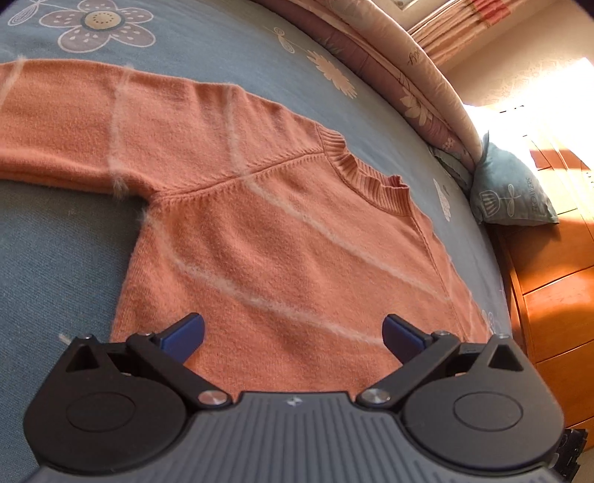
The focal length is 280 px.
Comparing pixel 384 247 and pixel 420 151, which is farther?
pixel 420 151

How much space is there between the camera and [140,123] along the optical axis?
16.8 centimetres

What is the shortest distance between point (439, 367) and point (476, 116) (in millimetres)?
1322

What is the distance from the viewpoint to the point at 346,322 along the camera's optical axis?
22.7cm

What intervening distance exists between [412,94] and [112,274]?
2.964 ft

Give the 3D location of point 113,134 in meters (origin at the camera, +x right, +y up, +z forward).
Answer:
(-0.124, 0.080, 0.148)

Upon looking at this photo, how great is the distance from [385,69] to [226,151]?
706 mm

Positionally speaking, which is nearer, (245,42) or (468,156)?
(245,42)

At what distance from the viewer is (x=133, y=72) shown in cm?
17.7

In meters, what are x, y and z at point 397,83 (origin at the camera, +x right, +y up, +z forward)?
(0.311, 0.504, 0.682)

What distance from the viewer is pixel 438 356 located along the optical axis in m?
0.074

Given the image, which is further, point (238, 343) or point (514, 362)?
point (238, 343)

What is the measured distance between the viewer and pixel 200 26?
11.44 inches

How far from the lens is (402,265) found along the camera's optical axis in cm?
33.0

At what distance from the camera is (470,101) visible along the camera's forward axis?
148.4 cm

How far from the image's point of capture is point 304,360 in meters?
0.184

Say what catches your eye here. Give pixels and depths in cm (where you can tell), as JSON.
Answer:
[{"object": "rolled quilt", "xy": [408, 74], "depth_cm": 65.7}, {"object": "wooden cabinet", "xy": [557, 290]}, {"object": "blue-green pillow", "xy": [516, 186], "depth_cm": 75.6}]

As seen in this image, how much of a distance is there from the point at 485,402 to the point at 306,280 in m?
0.172
